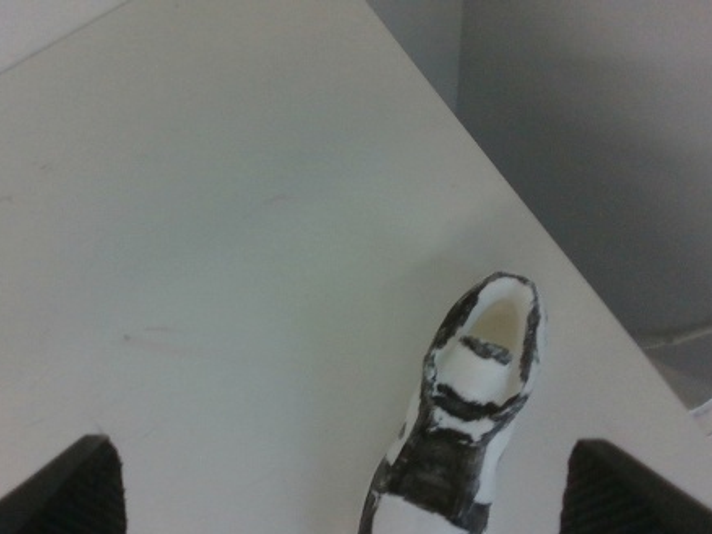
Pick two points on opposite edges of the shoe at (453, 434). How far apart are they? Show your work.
True size ≈ 4.4 cm
Edges: (405, 418), (503, 451)
Apparent size = √((503 - 405)² + (451 - 418)²) = 103 px
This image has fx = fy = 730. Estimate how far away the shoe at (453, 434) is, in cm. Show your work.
Distance from the camera = focal length × true size / apparent size = 730 × 4.4 / 103 = 31.2 cm
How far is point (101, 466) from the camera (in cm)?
10.7
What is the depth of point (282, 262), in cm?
43.3
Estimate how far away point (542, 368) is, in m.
0.383
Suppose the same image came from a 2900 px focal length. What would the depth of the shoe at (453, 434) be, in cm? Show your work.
Distance from the camera = focal length × true size / apparent size = 2900 × 4.4 / 103 = 123.9 cm
